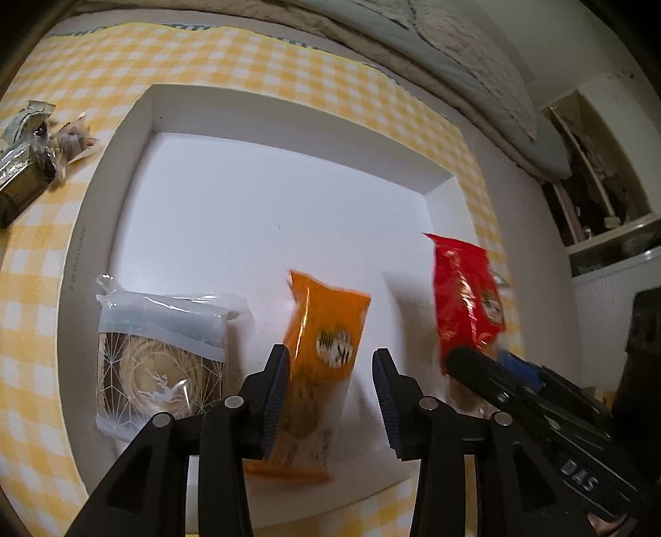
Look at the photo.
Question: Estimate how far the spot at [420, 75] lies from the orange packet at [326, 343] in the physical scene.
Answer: Looks like 64.6 cm.

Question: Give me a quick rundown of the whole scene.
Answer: A shallow open box sits on a checked cloth, with a few wrapped snack-like packets in and around it. Black gripper jaws reach in from the bottom of the view. Bedding and some shelving are in the background.

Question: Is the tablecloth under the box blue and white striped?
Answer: No, it's yellow and white checked.

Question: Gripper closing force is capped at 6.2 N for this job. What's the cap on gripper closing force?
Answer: 6.2 N

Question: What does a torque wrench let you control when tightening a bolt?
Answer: The torque applied to it

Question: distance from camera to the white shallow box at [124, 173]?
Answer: The white shallow box at [124, 173] sits about 12.0 cm away.

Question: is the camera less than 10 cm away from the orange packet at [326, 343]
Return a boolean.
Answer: False

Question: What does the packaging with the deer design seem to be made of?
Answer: Thin, partly clear plastic

